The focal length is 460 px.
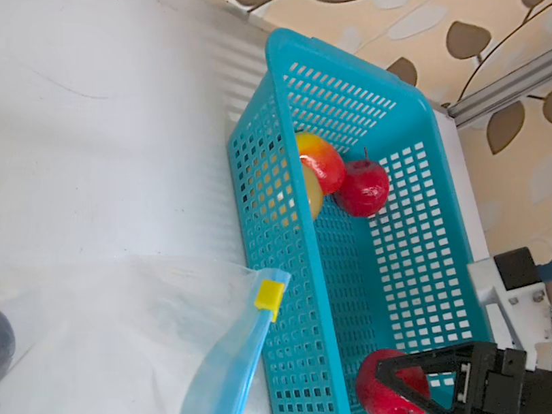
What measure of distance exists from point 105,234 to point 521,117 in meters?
0.810

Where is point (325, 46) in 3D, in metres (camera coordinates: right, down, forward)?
(0.038, -0.130, 0.446)

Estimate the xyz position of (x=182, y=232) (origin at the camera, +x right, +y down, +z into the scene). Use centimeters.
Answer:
(-8.3, 2.2, 39.1)

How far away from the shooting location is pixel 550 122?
2.870ft

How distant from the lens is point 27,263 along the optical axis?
28.6 centimetres

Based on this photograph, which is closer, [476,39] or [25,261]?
[25,261]

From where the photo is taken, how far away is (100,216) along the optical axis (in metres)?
0.340

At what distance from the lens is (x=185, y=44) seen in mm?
478

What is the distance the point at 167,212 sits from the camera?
15.23 inches

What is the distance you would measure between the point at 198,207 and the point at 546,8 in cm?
61.2

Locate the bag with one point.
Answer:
(105, 370)

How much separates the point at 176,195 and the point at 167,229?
0.035m

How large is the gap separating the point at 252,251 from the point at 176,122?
0.133m

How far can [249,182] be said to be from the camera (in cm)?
42.8

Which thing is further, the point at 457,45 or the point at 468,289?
the point at 457,45

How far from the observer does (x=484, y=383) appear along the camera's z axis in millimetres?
330

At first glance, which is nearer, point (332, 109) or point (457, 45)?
point (332, 109)

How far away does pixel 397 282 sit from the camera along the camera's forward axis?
557 millimetres
